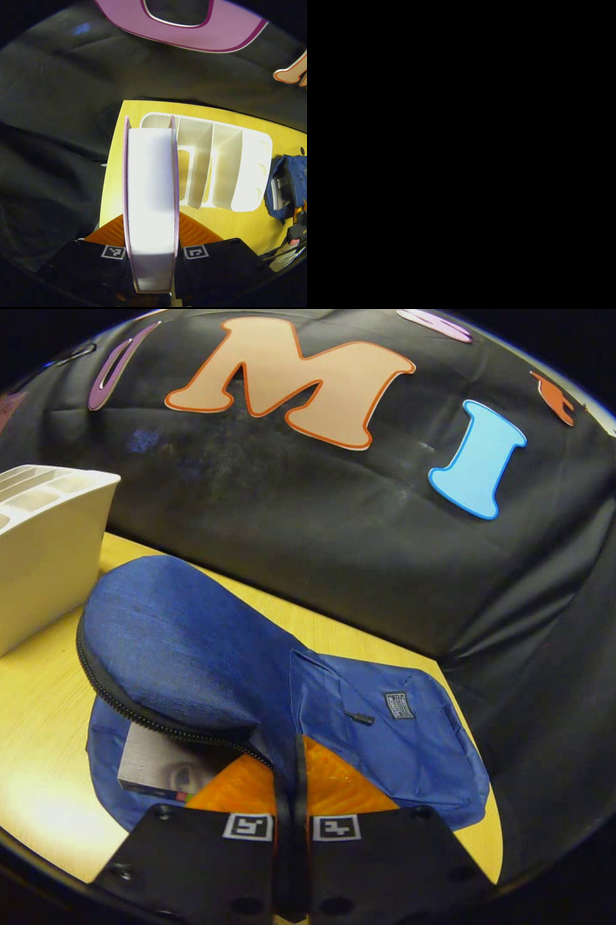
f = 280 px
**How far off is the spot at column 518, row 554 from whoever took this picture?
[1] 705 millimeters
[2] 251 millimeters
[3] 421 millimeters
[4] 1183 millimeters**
3

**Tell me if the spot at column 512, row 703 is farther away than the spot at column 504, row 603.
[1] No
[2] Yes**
2

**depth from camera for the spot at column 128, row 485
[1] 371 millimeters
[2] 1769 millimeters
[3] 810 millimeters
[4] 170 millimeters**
1

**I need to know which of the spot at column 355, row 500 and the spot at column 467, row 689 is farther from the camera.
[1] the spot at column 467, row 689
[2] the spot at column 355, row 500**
1

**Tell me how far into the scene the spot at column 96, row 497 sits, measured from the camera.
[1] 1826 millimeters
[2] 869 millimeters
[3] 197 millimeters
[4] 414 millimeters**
3

